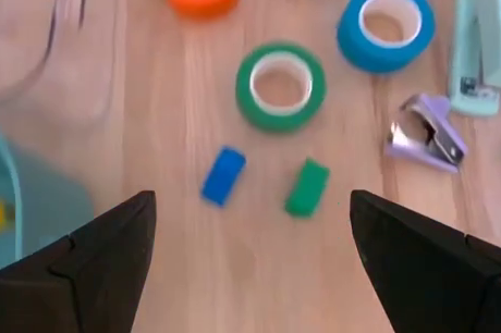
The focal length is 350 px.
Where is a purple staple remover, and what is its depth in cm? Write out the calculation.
Pixel: (425, 132)
Edge pixels: (422, 161), (440, 96)
Span in pixels = √((440 - 422)² + (161 - 96)²) = 67 px
Physical span ≈ 4.4 cm
Depth = focal length · physical span / span in pixels = 350 · 4.4 / 67 = 23.0 cm
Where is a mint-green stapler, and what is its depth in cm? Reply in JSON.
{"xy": [493, 24], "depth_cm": 22.1}
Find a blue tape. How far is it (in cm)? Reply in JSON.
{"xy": [385, 25], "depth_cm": 26.0}
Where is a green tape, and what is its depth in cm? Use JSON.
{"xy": [280, 87], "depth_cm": 26.1}
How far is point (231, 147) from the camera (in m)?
0.255
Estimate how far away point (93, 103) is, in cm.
26.8
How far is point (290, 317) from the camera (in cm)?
22.9
